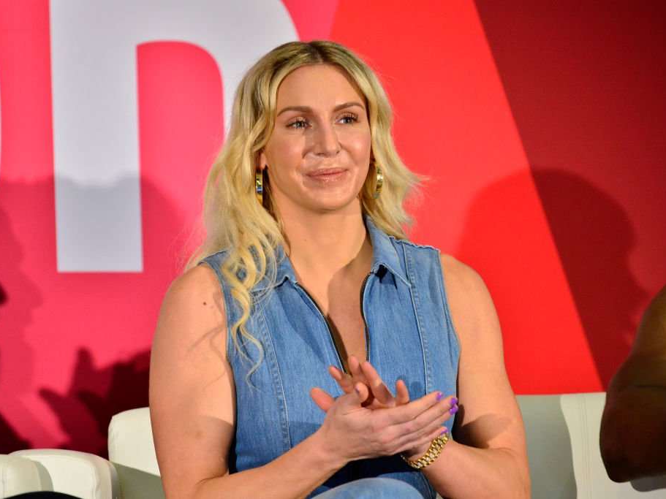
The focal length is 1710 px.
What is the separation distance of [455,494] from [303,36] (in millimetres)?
2761

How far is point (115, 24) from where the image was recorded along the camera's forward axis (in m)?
5.89

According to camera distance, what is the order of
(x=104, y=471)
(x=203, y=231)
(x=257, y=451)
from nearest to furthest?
(x=257, y=451), (x=104, y=471), (x=203, y=231)

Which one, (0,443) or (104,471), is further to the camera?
(0,443)

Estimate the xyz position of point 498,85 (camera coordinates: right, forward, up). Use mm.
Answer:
(587, 6058, 582)

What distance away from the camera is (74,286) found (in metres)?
5.87

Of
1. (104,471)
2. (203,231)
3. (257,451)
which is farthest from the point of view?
(203,231)

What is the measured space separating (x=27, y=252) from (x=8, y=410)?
55 centimetres

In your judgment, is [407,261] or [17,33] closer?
[407,261]

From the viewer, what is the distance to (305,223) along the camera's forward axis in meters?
4.17

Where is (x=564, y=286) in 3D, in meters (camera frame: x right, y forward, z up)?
(0.83, 6.12, -0.13)

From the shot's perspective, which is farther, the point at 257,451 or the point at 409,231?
the point at 409,231

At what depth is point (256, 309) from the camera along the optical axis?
393 cm

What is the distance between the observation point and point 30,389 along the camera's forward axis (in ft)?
19.3

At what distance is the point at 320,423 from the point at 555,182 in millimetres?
2577

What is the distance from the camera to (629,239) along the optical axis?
6.12m

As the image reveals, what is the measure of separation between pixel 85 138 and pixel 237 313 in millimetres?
2156

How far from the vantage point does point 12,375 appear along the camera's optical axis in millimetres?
5877

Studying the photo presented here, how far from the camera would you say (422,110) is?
6010mm

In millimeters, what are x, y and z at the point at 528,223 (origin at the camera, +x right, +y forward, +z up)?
(695, 6098, 91)

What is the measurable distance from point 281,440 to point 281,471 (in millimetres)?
323

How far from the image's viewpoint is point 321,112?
4066 mm

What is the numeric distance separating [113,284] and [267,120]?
191 cm
